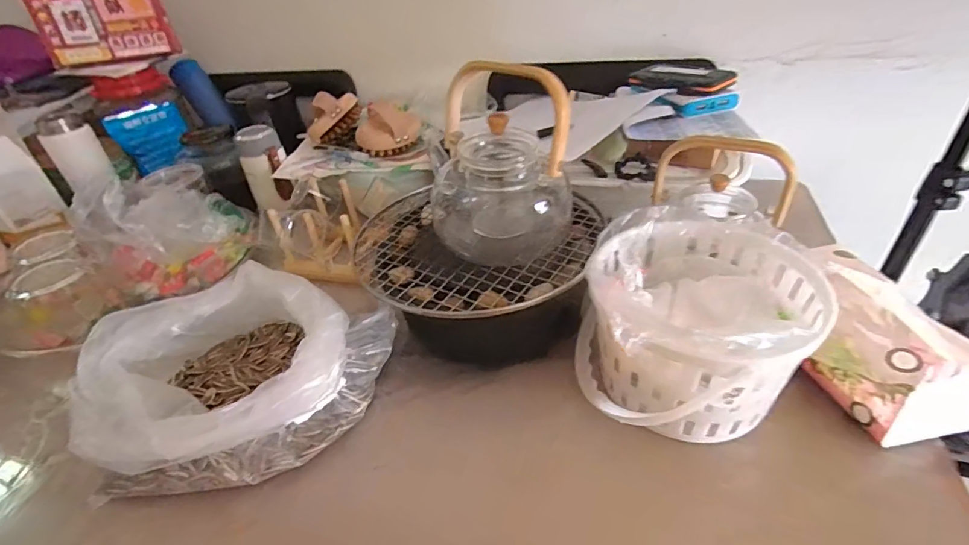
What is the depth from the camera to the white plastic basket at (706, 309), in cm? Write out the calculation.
Edges: (580, 325), (835, 325)
Physical size parallel to the image plane ≈ 22.4 cm
Apparent size = 835 - 580 = 255 px
Focal length ≈ 460 px
Depth = focal length * physical size / apparent size = 460 * 22.4 / 255 = 40.4 cm
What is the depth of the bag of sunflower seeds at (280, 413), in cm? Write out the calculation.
Edges: (67, 444), (396, 318)
Physical size parallel to the image plane ≈ 32.1 cm
Apparent size = sqrt((396 - 67)^2 + (444 - 318)^2) = 352 px
Depth = focal length * physical size / apparent size = 460 * 32.1 / 352 = 41.9 cm
